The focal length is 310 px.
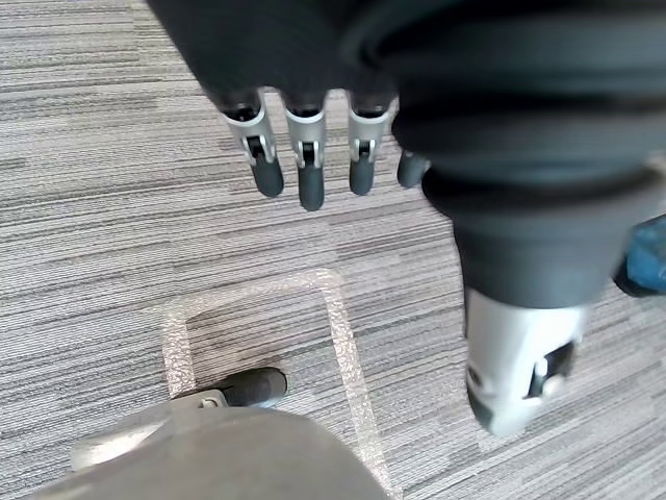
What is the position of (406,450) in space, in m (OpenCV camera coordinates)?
(0.110, 0.332, 0.547)

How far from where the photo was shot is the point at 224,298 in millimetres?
528

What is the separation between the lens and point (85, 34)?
1.853 ft

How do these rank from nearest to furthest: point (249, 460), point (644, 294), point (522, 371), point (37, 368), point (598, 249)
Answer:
point (598, 249)
point (522, 371)
point (249, 460)
point (37, 368)
point (644, 294)

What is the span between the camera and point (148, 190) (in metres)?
0.535

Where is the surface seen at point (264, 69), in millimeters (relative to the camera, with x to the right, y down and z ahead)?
(-15, -36, 60)

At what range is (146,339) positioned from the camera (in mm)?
490

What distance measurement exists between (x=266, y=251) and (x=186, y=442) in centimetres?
39.9

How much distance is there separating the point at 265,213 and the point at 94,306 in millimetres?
303

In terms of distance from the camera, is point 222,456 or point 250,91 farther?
point 222,456

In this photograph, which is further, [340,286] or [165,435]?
[340,286]

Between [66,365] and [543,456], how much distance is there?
838mm

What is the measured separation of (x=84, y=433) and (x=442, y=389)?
0.574 m

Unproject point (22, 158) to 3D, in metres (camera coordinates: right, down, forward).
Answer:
(-0.514, -0.160, 0.498)

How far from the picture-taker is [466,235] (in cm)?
4.7

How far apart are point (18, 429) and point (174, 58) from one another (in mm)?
654

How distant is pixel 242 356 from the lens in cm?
51.6

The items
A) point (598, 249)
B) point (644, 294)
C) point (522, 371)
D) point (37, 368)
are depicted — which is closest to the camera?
point (598, 249)

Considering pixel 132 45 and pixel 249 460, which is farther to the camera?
pixel 132 45

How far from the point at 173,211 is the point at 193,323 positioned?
193 mm

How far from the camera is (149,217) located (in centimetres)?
52.6

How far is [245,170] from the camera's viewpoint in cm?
58.5

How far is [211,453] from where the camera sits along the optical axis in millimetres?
174
